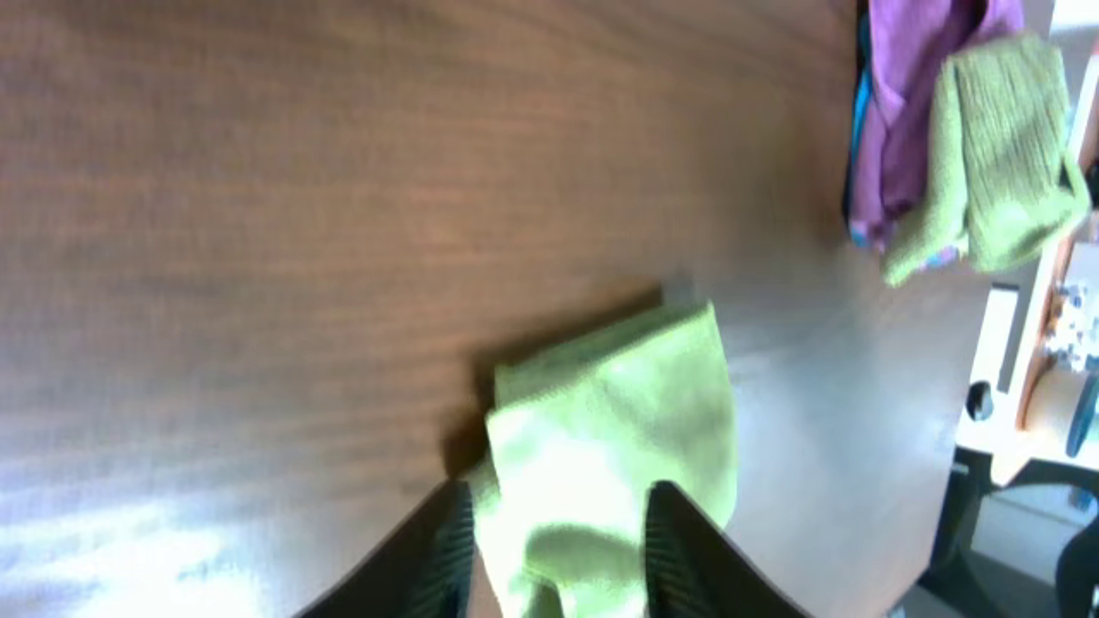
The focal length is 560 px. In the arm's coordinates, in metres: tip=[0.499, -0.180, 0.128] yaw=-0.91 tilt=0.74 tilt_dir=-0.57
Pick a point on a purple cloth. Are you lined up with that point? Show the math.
Purple cloth: at (921, 28)
Going straight down, the gripper lands at: (306, 339)
Error right in the image ≈ 0.387 m
Error up in the image ≈ 0.155 m
Image right, in the arm's axes = (cos(yaw), sin(yaw)) = (cos(-0.91), sin(-0.91)) = (0.614, -0.790)
Image up, in the arm's axes = (-sin(yaw), cos(yaw)) = (0.790, 0.614)
Move = error right × image right + error up × image up = 0.387 × (0.614, -0.790) + 0.155 × (0.790, 0.614) = (0.360, -0.211) m
Target = tip + move = (0.499, -0.180) + (0.360, -0.211) = (0.859, -0.391) m
Length of the move = √(0.360² + (-0.211)²) = 0.417 m
Lined up (within 0.02 m)? 0.417 ≥ 0.02, so no
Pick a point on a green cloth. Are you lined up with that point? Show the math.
Green cloth: at (612, 414)
Going straight down, the gripper lands at: (306, 339)
Error right in the image ≈ 0.116 m
Error up in the image ≈ -0.048 m
Image right, in the arm's axes = (cos(yaw), sin(yaw)) = (cos(-0.91), sin(-0.91)) = (0.614, -0.790)
Image up, in the arm's axes = (-sin(yaw), cos(yaw)) = (0.790, 0.614)
Move = error right × image right + error up × image up = 0.116 × (0.614, -0.790) + (-0.048) × (0.790, 0.614) = (0.033, -0.121) m
Target = tip + move = (0.499, -0.180) + (0.033, -0.121) = (0.532, -0.301) m
Length of the move = √(0.033² + (-0.121)²) = 0.125 m
Lined up (within 0.02 m)? 0.125 ≥ 0.02, so no
